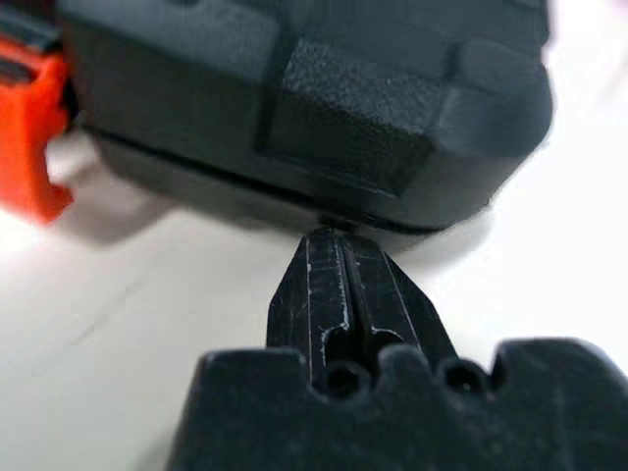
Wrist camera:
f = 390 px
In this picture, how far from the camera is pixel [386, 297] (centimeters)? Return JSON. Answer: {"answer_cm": 7.0}
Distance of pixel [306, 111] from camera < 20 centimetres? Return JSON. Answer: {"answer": true}
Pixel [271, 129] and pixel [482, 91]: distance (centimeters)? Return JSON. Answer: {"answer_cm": 4.2}
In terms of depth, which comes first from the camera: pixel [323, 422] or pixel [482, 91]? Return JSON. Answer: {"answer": "pixel [323, 422]"}
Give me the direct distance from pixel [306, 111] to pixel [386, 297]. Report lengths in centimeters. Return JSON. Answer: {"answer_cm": 3.6}
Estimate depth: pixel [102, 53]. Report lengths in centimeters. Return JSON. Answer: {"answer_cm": 6.8}
